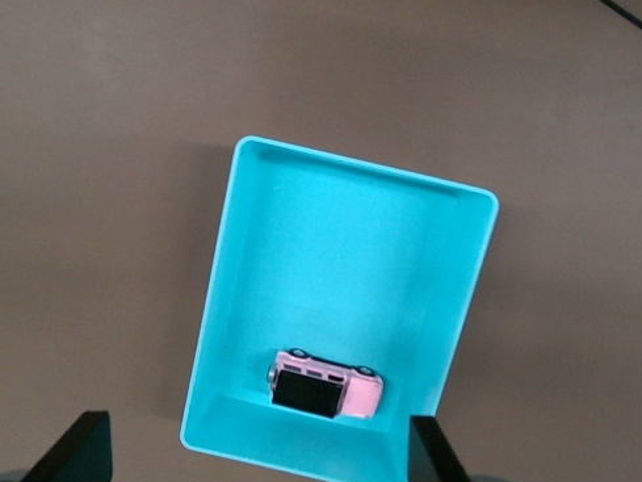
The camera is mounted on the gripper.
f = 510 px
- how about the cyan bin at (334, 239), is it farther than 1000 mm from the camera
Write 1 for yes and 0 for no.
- 0
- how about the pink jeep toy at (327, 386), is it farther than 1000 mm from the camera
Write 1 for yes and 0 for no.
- 0
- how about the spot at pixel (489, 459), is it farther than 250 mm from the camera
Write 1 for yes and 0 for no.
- 1
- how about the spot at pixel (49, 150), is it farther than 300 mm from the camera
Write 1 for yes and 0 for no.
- 1
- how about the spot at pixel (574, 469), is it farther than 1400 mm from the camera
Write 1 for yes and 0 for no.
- 0
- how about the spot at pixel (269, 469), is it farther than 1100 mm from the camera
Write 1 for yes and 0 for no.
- 0
